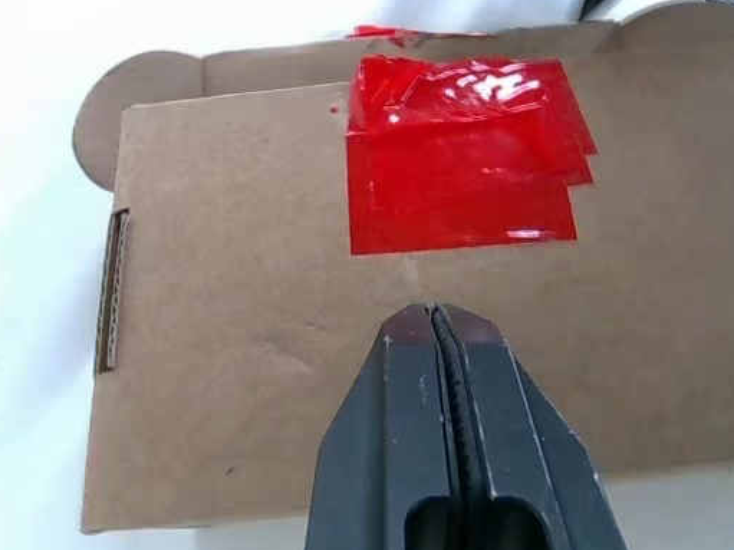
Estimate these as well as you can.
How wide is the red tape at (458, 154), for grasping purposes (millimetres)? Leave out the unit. 53
